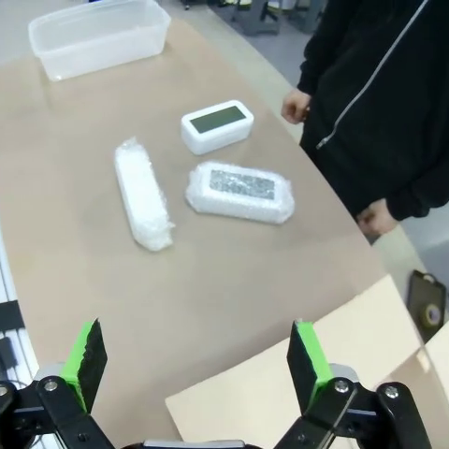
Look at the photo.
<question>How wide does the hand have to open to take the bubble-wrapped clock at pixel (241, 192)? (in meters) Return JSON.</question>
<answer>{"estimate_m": 0.081}</answer>
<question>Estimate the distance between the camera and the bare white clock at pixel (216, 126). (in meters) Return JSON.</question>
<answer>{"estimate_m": 0.608}</answer>
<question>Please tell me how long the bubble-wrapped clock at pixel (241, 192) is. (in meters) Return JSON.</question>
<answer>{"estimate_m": 0.176}</answer>
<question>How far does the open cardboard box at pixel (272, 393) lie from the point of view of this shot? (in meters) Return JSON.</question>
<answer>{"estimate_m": 0.341}</answer>
